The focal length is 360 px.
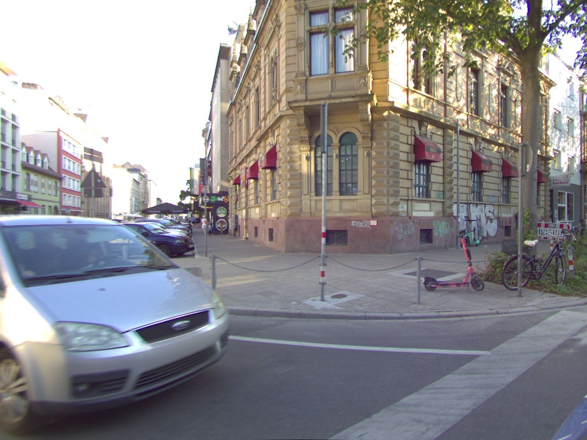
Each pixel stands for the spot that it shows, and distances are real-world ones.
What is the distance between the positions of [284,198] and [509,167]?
12.7m

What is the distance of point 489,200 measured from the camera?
1763cm

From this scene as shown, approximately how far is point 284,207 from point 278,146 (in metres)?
2.78

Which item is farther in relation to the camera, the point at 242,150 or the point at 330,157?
the point at 242,150

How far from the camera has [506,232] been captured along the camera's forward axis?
1903 centimetres

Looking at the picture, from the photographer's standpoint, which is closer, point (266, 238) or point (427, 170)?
point (427, 170)

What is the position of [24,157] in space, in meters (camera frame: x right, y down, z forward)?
(-35.88, -8.08, 49.66)

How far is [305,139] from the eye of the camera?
1327cm

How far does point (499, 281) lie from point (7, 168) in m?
51.9

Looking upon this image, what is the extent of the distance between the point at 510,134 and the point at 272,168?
1345 centimetres

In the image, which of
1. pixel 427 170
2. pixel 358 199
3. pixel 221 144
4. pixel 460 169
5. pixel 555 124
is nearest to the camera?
pixel 358 199

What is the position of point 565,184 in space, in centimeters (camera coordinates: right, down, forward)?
(1975, -245, 2585)

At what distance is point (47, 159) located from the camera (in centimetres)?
5745

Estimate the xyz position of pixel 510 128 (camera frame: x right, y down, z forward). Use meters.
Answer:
(11.86, -4.79, 19.44)

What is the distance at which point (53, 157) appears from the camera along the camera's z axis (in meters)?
59.5

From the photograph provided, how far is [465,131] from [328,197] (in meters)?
7.78

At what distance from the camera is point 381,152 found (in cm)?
1259

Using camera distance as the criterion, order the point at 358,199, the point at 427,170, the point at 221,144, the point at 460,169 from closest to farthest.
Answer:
the point at 358,199, the point at 427,170, the point at 460,169, the point at 221,144

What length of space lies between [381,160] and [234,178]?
14997 mm

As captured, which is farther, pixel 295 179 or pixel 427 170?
pixel 427 170

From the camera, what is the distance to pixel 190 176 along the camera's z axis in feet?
161

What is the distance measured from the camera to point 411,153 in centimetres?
1352

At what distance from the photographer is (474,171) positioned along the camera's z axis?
17.0 metres
